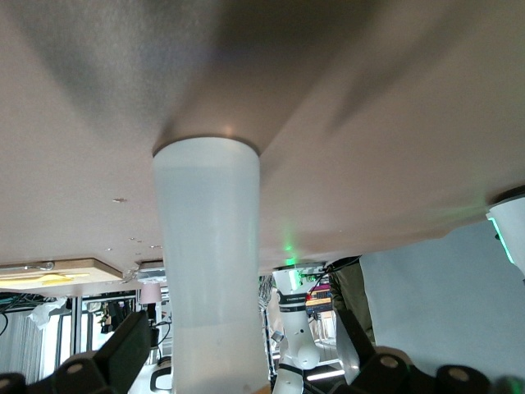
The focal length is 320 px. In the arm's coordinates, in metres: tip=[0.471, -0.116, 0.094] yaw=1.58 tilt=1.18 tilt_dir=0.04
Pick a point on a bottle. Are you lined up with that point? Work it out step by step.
Bottle: at (208, 262)
Going straight down, the gripper lands at: (243, 313)
Error right in the picture ≈ -0.016 m
Error up in the picture ≈ 0.001 m
Picture right, in the arm's axes = (cos(yaw), sin(yaw)) = (cos(1.58), sin(1.58)) = (-0.009, 1.000)
Picture up, in the arm's axes = (-sin(yaw), cos(yaw)) = (-1.000, -0.009)
Move = error right × picture right + error up × picture up = -0.016 × (-0.009, 1.000) + 0.001 × (-1.000, -0.009) = (-0.001, -0.016) m
Goal = tip + move = (0.471, -0.116) + (-0.001, -0.016) = (0.470, -0.132) m
Length of the move = √((-0.001)² + (-0.016)²) = 0.016 m
Lined up (within 0.02 m)? 0.016 < 0.02, so yes
